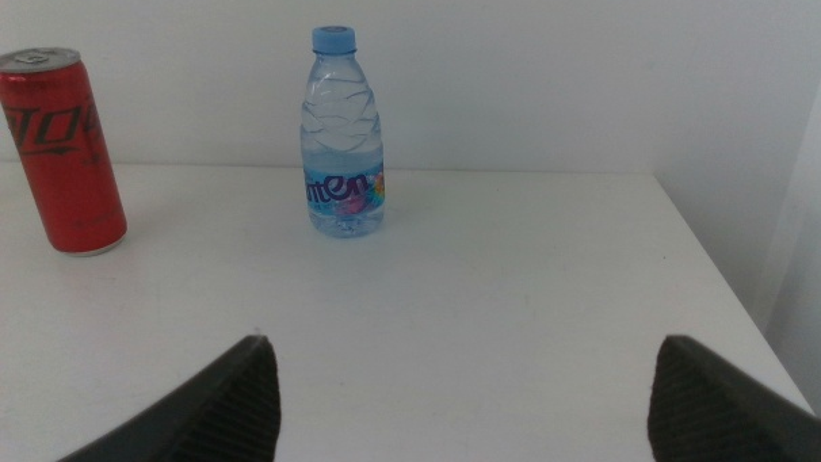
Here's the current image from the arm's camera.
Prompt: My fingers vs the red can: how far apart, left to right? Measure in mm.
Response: 277 mm left

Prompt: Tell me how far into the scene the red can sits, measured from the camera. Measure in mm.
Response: 444 mm

